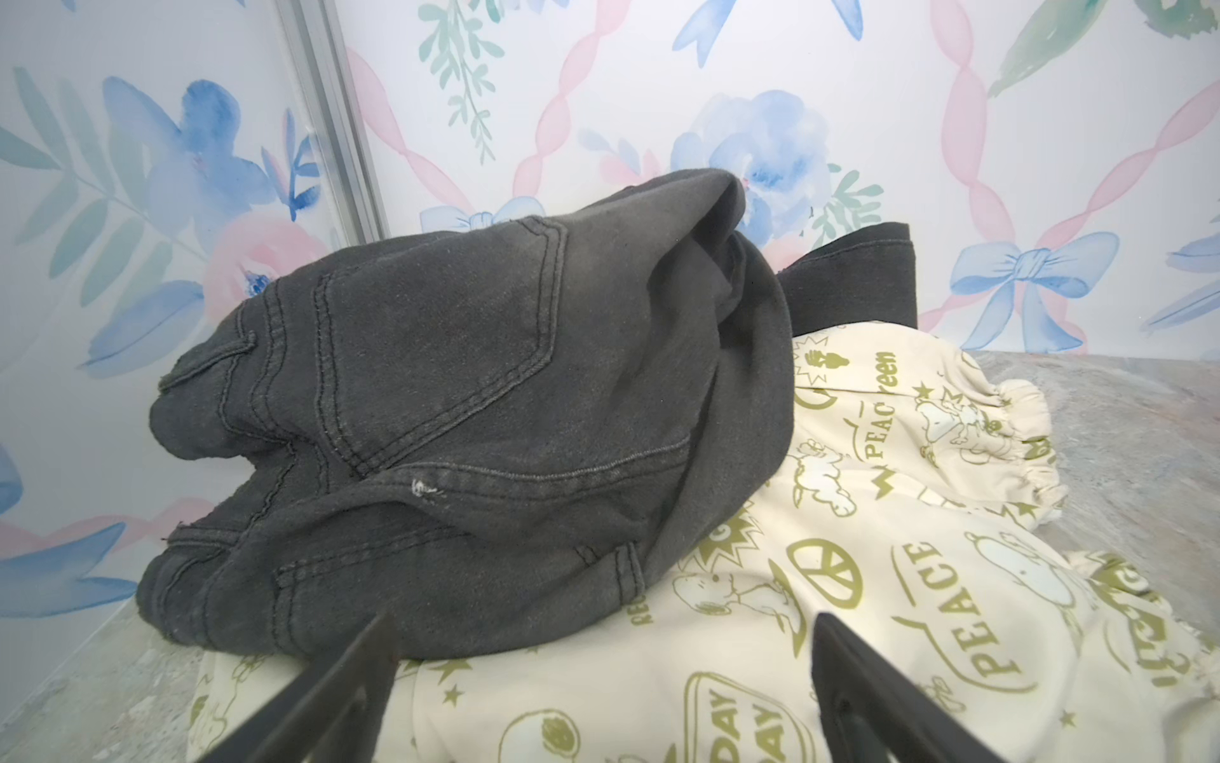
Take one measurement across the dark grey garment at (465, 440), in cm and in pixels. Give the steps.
True size ≈ 31.3 cm
Endpoints: (233, 494), (791, 365)
Size in pixels = √((791 - 233)² + (494 - 365)²) = 573 px
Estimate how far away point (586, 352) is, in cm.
17.4
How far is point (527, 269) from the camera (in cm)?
19.2
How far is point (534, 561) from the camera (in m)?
0.176
